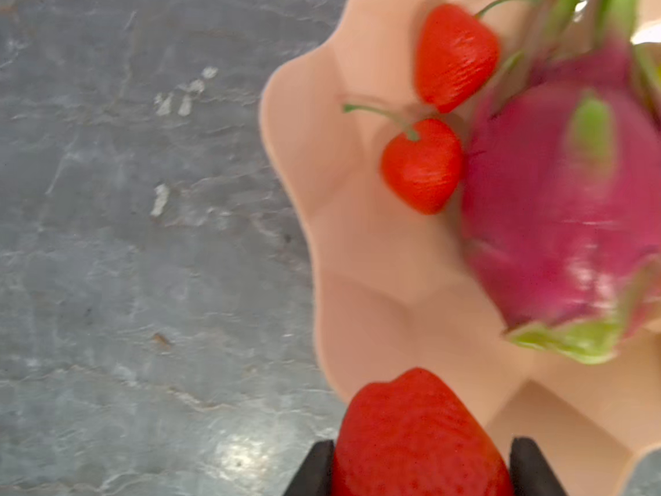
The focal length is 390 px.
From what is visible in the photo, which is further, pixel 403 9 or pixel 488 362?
pixel 403 9

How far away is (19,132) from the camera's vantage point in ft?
0.770

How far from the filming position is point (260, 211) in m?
0.219

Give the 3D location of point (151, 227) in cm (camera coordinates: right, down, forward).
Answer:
(-8.8, -1.0, 22.4)

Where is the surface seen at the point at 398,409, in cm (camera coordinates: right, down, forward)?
(1.5, 3.2, 8.3)

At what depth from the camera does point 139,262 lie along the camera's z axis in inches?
8.79

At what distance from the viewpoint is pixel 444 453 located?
7.4 cm

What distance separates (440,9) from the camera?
0.561 feet

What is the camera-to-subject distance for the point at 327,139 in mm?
170

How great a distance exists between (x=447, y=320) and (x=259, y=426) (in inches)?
4.30

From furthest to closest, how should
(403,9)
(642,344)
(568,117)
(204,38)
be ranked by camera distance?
(204,38) > (403,9) > (642,344) > (568,117)

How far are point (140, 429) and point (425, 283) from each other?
0.509 ft

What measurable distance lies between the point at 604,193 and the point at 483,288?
0.185ft

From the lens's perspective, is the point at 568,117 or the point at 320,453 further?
the point at 568,117

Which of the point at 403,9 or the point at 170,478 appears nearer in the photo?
the point at 403,9

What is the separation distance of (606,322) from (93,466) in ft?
0.785

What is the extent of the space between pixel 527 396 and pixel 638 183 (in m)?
0.088

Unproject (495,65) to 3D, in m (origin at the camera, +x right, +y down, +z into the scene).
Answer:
(0.076, -0.078, 0.167)

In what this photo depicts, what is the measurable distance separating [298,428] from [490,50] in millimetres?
194

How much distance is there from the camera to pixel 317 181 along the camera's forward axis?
16.6cm

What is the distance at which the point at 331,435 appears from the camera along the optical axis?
0.676 ft

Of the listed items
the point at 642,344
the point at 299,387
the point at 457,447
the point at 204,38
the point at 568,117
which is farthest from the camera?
the point at 204,38

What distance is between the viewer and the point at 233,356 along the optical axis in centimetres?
21.5
